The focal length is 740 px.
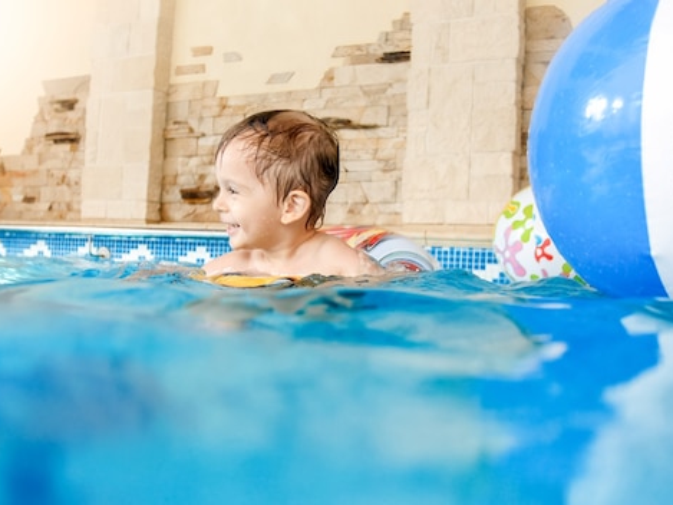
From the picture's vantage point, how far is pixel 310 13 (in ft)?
20.9

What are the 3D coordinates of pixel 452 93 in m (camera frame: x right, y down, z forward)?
(0.86, -1.17, 5.42)

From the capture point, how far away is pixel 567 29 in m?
5.39

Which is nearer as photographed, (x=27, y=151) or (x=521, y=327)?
(x=521, y=327)

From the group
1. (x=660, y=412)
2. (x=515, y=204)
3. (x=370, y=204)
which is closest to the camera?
(x=660, y=412)

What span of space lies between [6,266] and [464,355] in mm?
2577

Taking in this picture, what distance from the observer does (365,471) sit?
73 cm

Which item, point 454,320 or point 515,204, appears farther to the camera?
point 515,204

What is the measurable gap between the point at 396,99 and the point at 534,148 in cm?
452

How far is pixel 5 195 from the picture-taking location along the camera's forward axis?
7.74m

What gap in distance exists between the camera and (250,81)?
260 inches

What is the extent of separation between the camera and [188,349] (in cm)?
82

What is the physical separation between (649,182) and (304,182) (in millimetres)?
1266

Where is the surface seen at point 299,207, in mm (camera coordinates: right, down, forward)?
(-120, -145, 2380)

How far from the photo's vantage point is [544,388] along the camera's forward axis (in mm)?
743

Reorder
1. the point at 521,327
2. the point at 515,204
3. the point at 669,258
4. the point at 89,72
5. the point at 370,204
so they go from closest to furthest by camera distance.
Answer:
the point at 521,327
the point at 669,258
the point at 515,204
the point at 370,204
the point at 89,72

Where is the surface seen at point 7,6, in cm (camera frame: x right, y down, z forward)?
(-346, -259, 785)

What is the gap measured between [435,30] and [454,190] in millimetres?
1224

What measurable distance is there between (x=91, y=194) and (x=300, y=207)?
16.7ft

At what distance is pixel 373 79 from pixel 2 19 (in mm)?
4395

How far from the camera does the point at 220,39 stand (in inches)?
267

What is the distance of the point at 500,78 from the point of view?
529cm

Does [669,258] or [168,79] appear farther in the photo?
[168,79]
